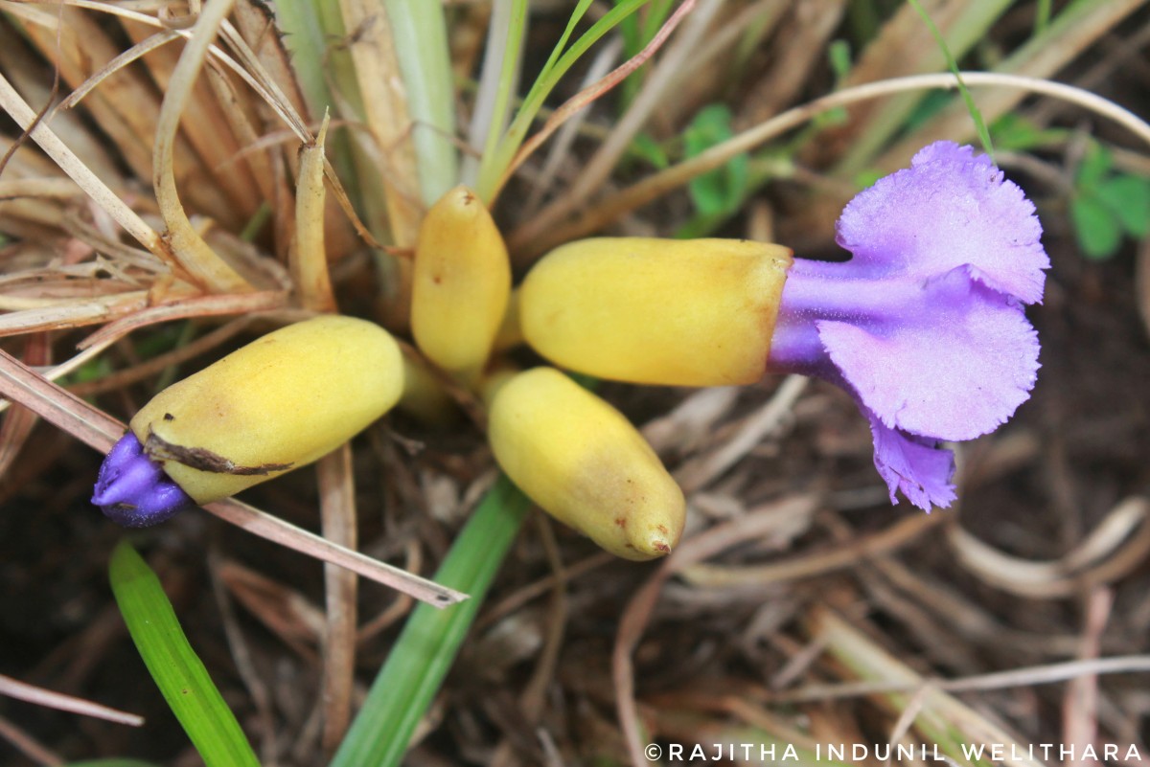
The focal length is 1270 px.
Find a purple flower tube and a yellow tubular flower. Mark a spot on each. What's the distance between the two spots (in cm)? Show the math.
Purple flower tube: at (924, 313), depth ≈ 15.1 cm
Yellow tubular flower: at (270, 405), depth ≈ 14.8 cm
Offset across the image ≈ 7.8 cm
Depth offset = 15.1 - 14.8 = 0.3 cm
Straight-line distance = √(offset across the image² + depth offset²) = √(7.8² + 0.3²) = 7.8 cm
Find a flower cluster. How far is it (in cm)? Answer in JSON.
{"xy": [638, 328], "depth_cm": 16.1}
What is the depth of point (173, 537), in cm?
21.8
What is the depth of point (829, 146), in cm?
22.2
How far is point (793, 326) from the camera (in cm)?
15.5
